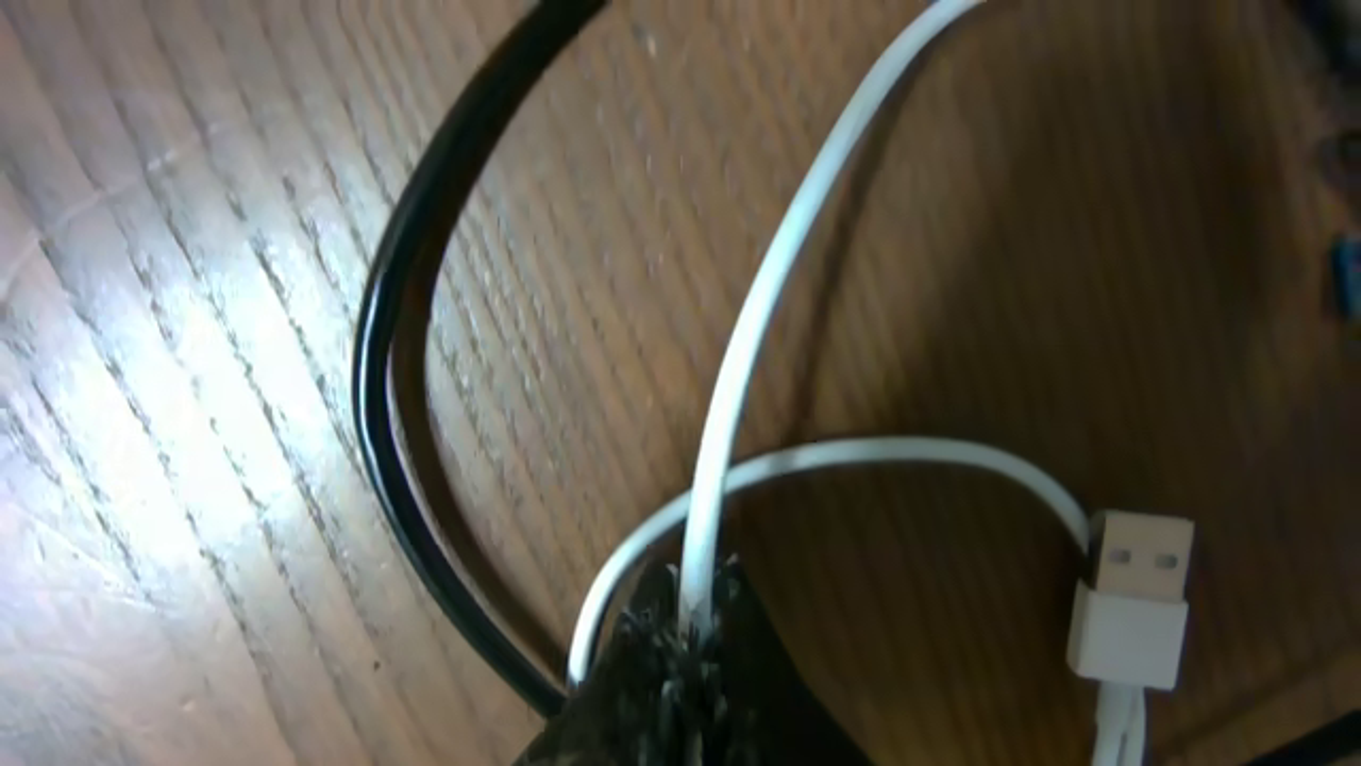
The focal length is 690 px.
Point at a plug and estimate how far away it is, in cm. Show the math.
Position in the image: (1128, 630)
Edge pixels: (1119, 682), (1145, 515)
Apparent size = √((1145 - 1119)² + (682 - 515)²) = 169 px
Real size ≈ 2.6 cm
Depth = focal length × real size / apparent size = 690 × 2.6 / 169 = 10.6 cm
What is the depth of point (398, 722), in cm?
10.6
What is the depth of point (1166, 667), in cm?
10.6
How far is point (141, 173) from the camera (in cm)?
8.8
